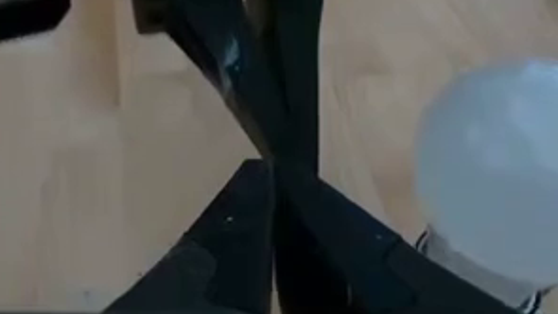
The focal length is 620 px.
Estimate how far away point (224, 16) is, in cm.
18.7
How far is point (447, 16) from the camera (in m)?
0.439
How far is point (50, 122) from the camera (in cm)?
36.4
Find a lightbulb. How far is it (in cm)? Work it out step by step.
Position in the image: (536, 157)
Endpoints: (519, 63), (554, 285)
Apparent span = sqrt((554 - 519)^2 + (285 - 63)^2) = 225 px
True span ≈ 5.8 cm
Depth = focal length * true span / apparent span = 620 * 5.8 / 225 = 16.0 cm
